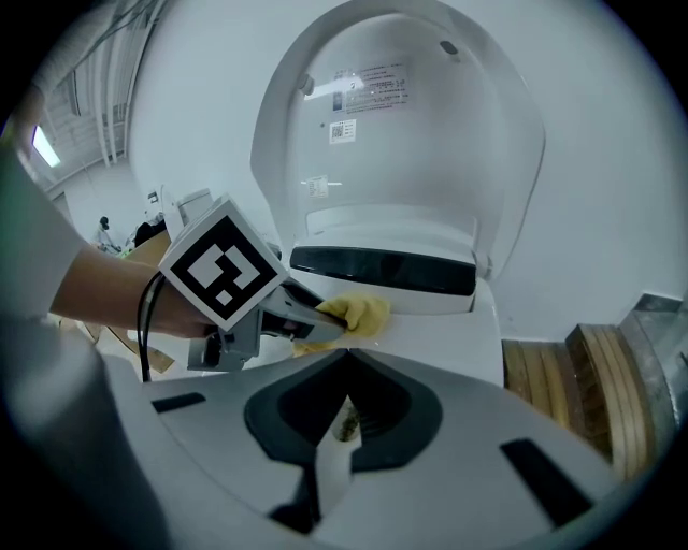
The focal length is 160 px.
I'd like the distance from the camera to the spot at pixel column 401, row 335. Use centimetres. 19.0 centimeters
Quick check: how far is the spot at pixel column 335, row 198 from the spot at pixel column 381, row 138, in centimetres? 12.6 centimeters
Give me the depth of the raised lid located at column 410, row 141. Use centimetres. 19.3 centimeters
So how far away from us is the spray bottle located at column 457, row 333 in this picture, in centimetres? I'd need a view that shows the spray bottle, and this one doesn't.
